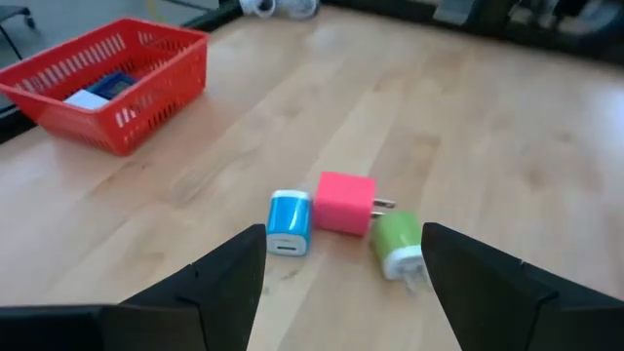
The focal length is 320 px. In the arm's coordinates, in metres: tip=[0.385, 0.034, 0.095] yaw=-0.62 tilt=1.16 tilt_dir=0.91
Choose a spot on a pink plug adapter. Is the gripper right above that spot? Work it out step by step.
Pink plug adapter: pixel (345, 201)
Spot straight below the gripper: (316, 342)
Offset right in the image ~ 0.017 m
Offset up in the image ~ 0.081 m
Image right, in the arm's axes = (cos(yaw), sin(yaw)) = (cos(-0.62), sin(-0.62)) = (0.814, -0.581)
Image up, in the arm's axes = (-sin(yaw), cos(yaw)) = (0.581, 0.814)
Move = offset right * image right + offset up * image up = 0.017 * (0.814, -0.581) + 0.081 * (0.581, 0.814) = (0.061, 0.056) m
Target = tip + move = (0.385, 0.034) + (0.061, 0.056) = (0.446, 0.090) m
Length of the move = sqrt(0.061**2 + 0.056**2) = 0.083 m
Lined up (within 0.02 m)? 0.083 >= 0.02, so no
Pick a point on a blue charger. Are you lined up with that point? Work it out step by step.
Blue charger: pixel (289, 214)
Spot straight below the gripper: (316, 342)
Offset right in the image ~ -0.020 m
Offset up in the image ~ 0.066 m
Image right, in the arm's axes = (cos(yaw), sin(yaw)) = (cos(-0.62), sin(-0.62)) = (0.814, -0.581)
Image up, in the arm's axes = (-sin(yaw), cos(yaw)) = (0.581, 0.814)
Move = offset right * image right + offset up * image up = -0.020 * (0.814, -0.581) + 0.066 * (0.581, 0.814) = (0.022, 0.065) m
Target = tip + move = (0.385, 0.034) + (0.022, 0.065) = (0.407, 0.099) m
Length of the move = sqrt(0.022**2 + 0.065**2) = 0.069 m
Lined up (within 0.02 m)? 0.069 >= 0.02, so no
